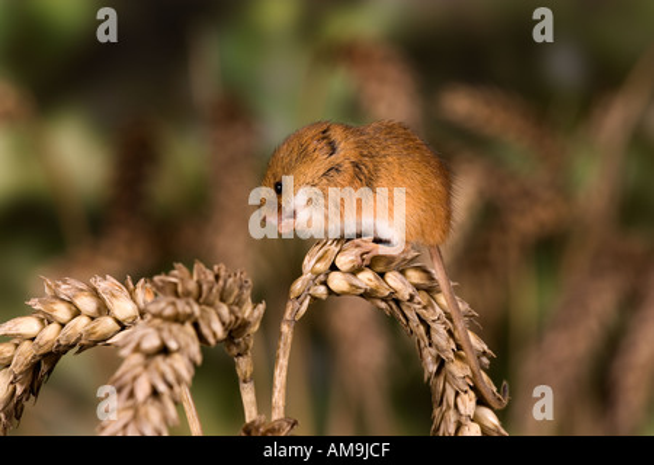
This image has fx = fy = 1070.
Jaw opening for the harvest mouse, in millimetres? Roughly is fine. Leave out the unit. -> 33
Estimate the camera's range to the harvest mouse. I need it in millimetres. Roughly is fine. Leave out the unit. -> 276
